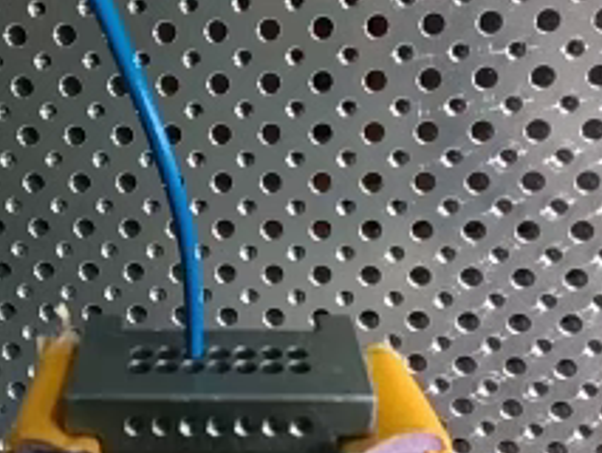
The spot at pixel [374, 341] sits 14.5 inches from the camera.
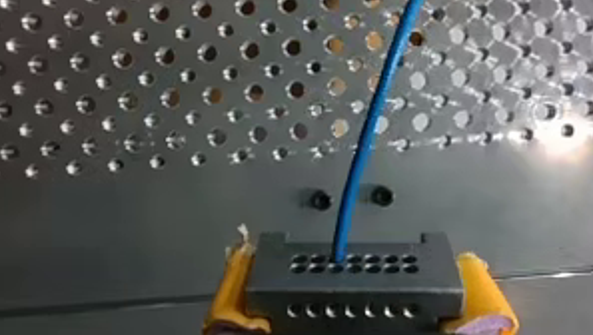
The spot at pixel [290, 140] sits 11.6 inches from the camera.
